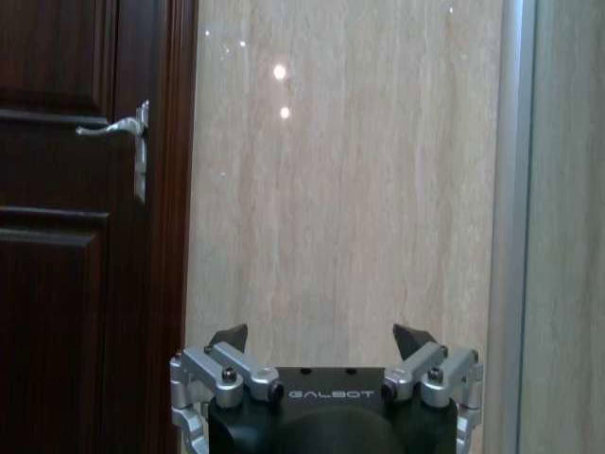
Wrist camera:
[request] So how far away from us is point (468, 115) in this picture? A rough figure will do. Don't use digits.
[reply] Four hundred ninety-five millimetres
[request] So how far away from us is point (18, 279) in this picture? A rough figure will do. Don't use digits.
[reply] Five hundred seventy-five millimetres
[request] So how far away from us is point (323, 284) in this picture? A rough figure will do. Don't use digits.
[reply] Four hundred ninety-five millimetres
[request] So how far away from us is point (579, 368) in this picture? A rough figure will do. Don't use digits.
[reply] Four hundred eighty-seven millimetres
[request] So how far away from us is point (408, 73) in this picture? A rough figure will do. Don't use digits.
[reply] Four hundred ninety-three millimetres
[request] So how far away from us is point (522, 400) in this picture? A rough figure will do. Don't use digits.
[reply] Four hundred sixty-five millimetres
